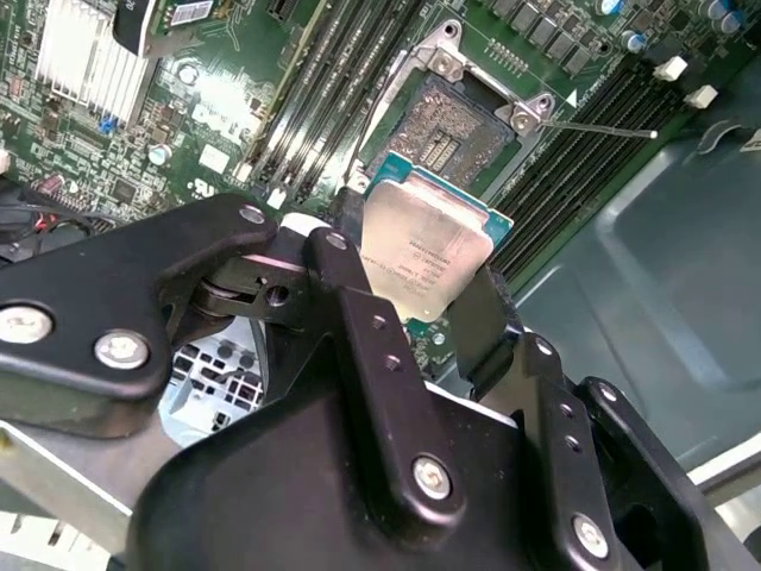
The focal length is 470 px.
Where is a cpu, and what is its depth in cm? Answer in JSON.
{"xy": [427, 250], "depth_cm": 14.7}
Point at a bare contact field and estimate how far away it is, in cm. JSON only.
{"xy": [442, 125], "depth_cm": 22.8}
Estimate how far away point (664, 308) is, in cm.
18.9
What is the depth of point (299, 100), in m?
0.224
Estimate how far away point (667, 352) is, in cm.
17.7
